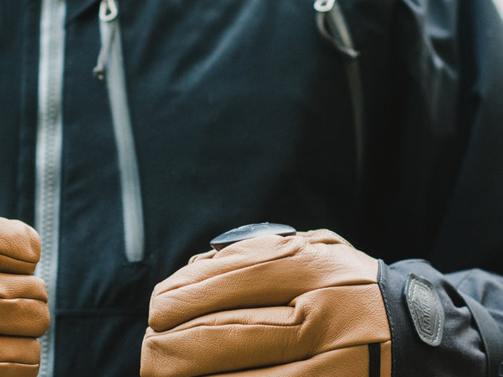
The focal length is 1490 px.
Euclidean the chest pocket zipper seen at (121, 124)–the ski pole grip seen at (250, 234): 125 mm
the jacket cuff seen at (430, 369) distance from the tan leather glove seen at (271, 362): 75 mm
Euclidean distance the spot at pixel (464, 321) to the spot at pixel (386, 19): 181 mm
the tan leather glove seen at (271, 362) depth (from camera): 668 mm
sensor-to-ski pole grip seen at (250, 234) distance: 687 mm
camera range to the spot at pixel (131, 147): 777 mm
